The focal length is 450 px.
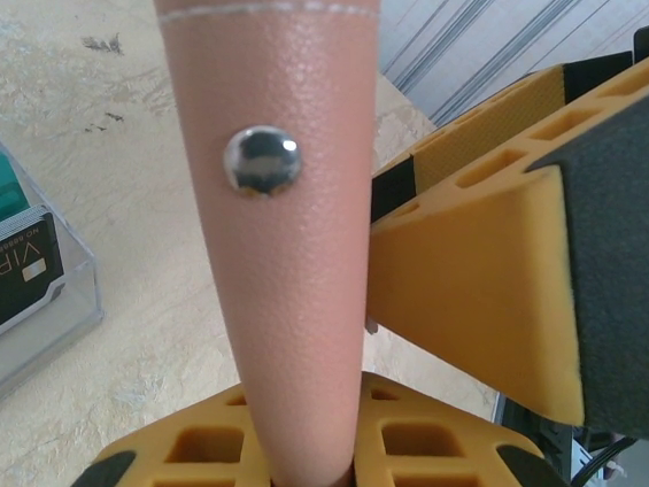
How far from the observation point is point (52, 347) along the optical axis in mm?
221

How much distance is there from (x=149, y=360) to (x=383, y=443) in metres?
0.211

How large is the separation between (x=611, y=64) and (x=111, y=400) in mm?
246

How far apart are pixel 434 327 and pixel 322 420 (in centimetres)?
2.9

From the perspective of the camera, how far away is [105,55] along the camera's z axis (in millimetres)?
335

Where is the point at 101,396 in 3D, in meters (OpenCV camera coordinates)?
(-0.113, 0.078, 0.224)

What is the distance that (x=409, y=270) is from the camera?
0.073 meters

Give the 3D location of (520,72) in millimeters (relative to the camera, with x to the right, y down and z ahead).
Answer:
(254, -220, 578)

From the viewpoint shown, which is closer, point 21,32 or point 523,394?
point 523,394

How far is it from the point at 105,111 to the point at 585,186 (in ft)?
1.082

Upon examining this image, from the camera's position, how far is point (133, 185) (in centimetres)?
29.4

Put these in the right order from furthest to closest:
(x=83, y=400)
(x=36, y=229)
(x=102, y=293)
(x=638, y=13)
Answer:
(x=638, y=13) → (x=102, y=293) → (x=83, y=400) → (x=36, y=229)

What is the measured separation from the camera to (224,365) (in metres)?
0.268

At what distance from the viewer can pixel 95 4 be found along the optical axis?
1.174 feet

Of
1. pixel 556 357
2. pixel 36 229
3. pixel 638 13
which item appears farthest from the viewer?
pixel 638 13

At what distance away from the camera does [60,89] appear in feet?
0.977

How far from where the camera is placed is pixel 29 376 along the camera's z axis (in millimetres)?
210

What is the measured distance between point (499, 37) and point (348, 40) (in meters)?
0.621

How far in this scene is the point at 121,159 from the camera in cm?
29.9

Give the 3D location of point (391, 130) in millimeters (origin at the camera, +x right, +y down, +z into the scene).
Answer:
(78, -132, 522)

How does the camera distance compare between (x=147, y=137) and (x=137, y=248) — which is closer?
(x=137, y=248)

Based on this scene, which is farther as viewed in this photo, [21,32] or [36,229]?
[21,32]

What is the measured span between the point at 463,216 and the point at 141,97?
33.5 cm
